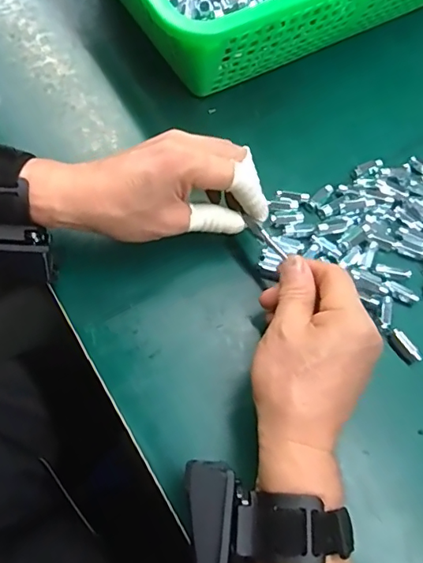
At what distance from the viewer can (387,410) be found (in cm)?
37.6

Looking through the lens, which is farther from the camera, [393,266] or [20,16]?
[20,16]

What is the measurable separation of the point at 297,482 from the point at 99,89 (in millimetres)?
388

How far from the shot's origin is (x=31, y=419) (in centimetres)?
49.2

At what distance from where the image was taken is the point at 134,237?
0.357 m

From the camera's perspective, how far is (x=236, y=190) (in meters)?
0.351

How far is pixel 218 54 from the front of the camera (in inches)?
16.06

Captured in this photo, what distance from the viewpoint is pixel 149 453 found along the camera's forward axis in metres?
0.347

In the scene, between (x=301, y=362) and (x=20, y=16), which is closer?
(x=301, y=362)

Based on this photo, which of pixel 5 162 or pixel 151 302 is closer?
pixel 5 162

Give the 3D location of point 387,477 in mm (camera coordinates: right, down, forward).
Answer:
(119, 133, 357)

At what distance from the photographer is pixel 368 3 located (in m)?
0.456

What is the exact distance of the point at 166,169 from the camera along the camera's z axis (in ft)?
1.083

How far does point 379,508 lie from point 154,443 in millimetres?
156

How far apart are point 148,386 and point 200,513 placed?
0.317 feet

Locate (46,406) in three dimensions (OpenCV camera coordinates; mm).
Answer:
(-165, 123, 499)

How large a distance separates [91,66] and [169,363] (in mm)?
311

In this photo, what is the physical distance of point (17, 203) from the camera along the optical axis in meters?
0.334

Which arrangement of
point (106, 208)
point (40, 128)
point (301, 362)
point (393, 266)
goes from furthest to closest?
point (40, 128), point (393, 266), point (106, 208), point (301, 362)

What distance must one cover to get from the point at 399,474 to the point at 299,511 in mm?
113

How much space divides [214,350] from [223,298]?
0.043 m

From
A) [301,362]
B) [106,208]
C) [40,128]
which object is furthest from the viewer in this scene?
[40,128]

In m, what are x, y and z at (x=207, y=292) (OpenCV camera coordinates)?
(-0.004, 0.007, 0.403)
